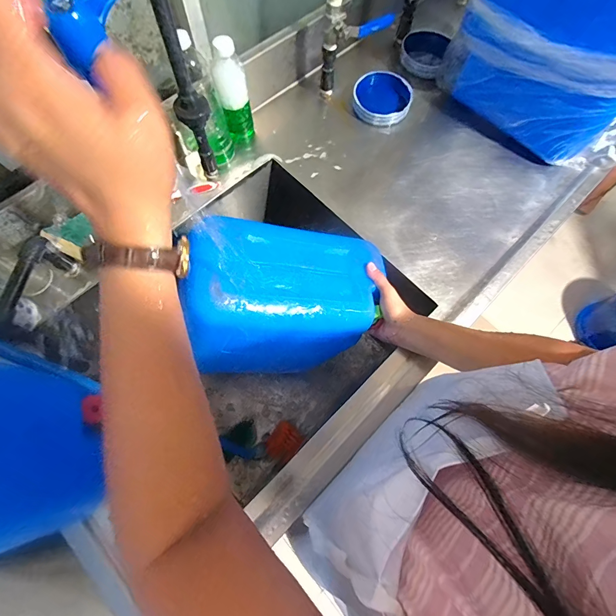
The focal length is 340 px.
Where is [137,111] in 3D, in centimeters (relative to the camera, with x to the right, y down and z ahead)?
(-8.5, -9.8, 16.8)

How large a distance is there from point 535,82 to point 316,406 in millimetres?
782

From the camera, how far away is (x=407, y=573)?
0.651 ft

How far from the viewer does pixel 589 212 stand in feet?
5.36

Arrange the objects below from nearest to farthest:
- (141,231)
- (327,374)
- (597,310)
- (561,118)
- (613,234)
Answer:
(141,231) → (561,118) → (327,374) → (597,310) → (613,234)

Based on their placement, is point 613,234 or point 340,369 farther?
point 613,234

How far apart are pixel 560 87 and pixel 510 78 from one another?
0.276ft

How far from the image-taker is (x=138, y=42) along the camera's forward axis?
23.06 inches

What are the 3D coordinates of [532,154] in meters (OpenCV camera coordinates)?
(0.449, -0.305, 0.672)

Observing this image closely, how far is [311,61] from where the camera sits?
2.327 ft

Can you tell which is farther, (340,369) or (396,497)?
(340,369)

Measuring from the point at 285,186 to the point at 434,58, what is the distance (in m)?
0.48

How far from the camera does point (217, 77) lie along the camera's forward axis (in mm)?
556

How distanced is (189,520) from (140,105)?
24.4cm

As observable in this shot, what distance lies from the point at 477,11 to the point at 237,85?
0.43m

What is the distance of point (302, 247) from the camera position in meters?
0.52

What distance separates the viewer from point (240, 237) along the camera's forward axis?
0.48 meters

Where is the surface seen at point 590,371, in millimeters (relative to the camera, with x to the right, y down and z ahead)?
(194, 44, 231)

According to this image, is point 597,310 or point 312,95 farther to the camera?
point 597,310

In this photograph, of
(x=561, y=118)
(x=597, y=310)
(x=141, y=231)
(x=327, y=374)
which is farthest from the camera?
(x=597, y=310)

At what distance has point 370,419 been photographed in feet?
1.68

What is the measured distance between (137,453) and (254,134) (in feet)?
2.15

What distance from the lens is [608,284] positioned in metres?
1.54
